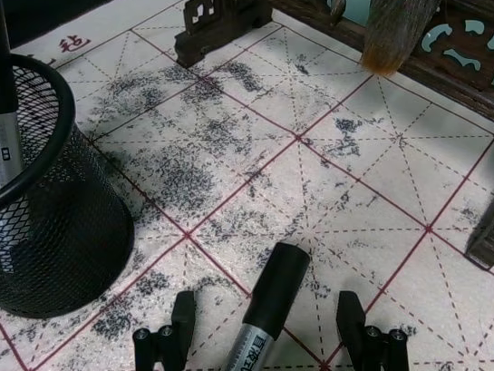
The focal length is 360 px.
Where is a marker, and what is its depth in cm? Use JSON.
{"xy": [279, 282], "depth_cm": 17.5}
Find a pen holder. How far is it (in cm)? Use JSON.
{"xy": [62, 221], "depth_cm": 14.3}
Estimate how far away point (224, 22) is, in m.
0.288
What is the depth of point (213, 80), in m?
0.283
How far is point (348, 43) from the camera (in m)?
0.222
